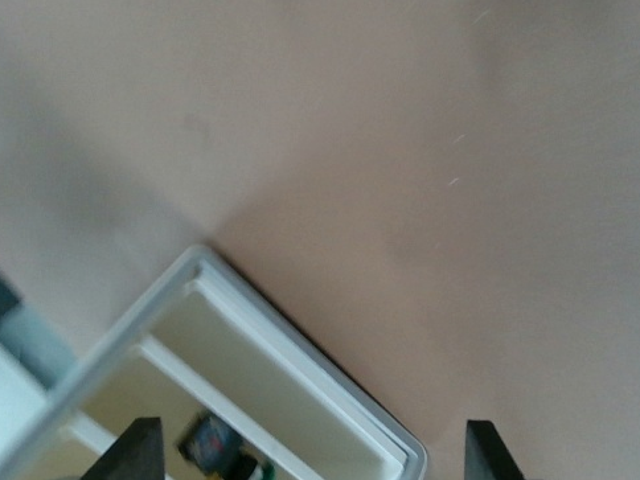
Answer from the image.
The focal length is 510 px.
- What's the distance to point column 456, row 202 from the camera position?
- About 27.8 centimetres.
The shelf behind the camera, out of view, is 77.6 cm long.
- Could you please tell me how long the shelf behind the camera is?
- The shelf behind the camera is 77.6 cm long.
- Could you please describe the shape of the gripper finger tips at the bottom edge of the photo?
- They look like dark wedges with flat tops and one slanted side each.
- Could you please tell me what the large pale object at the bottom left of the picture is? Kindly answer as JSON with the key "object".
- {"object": "tray with compartments"}
- For this image, determine the depth of the point @ column 225, row 455.
- Roughly 40.2 centimetres from the viewpoint.
- Is the distance from the camera to point column 366, row 76 smaller than the distance from the camera to point column 134, row 165? Answer yes or no.
- yes
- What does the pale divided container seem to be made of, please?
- It seems to be made of plastic.
- If you measured from the camera, would point column 521, row 320 or point column 478, row 90 be closer?
- Closer: point column 478, row 90
